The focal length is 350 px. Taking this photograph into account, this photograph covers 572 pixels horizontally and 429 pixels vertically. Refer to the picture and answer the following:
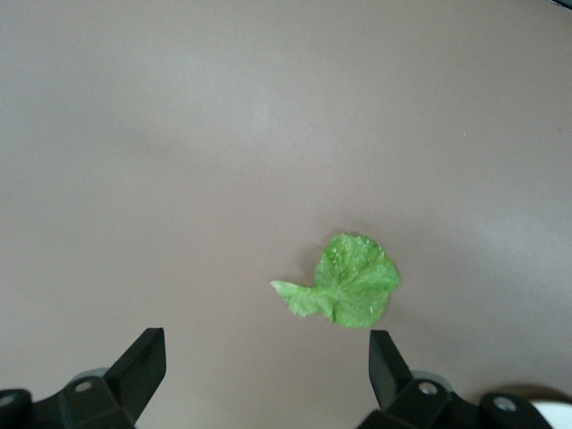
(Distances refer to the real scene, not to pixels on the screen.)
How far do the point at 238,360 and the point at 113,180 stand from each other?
32.7cm

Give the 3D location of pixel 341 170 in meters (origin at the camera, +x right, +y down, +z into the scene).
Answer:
(0.070, -0.064, 0.460)

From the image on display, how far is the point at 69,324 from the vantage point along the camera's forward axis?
1.829 ft

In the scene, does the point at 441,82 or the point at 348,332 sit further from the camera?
the point at 348,332

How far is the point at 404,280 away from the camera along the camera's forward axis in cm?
46.6

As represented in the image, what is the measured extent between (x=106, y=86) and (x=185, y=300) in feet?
1.094

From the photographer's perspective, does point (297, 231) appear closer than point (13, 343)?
Yes

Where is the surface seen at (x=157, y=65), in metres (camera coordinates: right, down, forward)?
(-0.183, -0.214, 0.481)

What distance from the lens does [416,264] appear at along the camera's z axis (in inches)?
18.13

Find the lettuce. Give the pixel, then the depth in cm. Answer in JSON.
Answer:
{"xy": [356, 281], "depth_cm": 46.0}

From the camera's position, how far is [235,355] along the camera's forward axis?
0.518 meters

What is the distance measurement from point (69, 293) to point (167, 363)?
0.194 m

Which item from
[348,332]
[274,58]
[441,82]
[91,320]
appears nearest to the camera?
[441,82]

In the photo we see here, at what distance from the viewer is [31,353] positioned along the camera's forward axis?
0.576 m

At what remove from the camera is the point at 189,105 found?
481 millimetres

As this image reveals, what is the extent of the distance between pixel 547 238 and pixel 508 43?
0.243 meters

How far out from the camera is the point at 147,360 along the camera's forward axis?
132mm

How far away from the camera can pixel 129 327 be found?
540mm
